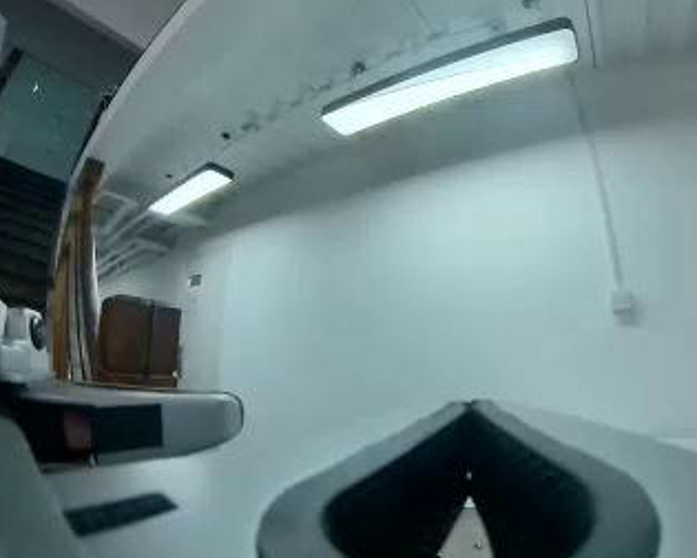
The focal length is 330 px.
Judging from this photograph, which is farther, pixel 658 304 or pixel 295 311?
pixel 295 311

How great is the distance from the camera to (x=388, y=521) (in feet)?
0.256

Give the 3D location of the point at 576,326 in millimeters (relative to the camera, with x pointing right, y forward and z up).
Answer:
(897, 1135, -224)

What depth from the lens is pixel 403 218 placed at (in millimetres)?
1810

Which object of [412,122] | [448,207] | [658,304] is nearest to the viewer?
[658,304]

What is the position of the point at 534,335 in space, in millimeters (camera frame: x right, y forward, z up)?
(760, 1253, -262)

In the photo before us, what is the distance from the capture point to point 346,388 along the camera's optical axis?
1.912m

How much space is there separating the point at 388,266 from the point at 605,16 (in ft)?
5.456

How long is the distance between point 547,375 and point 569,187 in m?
0.849

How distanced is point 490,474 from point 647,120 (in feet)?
5.578

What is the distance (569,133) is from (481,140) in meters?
0.473

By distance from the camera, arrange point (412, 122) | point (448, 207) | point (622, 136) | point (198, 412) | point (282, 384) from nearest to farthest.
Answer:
point (198, 412), point (622, 136), point (448, 207), point (412, 122), point (282, 384)

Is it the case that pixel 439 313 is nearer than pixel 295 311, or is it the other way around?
pixel 439 313

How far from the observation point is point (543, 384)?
1.202 meters

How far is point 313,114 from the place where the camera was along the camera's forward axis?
1.931m

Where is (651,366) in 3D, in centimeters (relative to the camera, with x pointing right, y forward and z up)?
(110.1, 90.7, -38.8)

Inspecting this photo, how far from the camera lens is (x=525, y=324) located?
50.59 inches

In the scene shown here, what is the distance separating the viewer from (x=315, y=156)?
2418 mm

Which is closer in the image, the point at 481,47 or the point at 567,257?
the point at 481,47

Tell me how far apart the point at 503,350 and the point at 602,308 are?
470 millimetres

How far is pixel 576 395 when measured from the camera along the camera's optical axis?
1.102m

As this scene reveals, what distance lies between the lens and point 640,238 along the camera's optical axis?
0.974 m

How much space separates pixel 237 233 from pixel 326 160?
3.609 ft
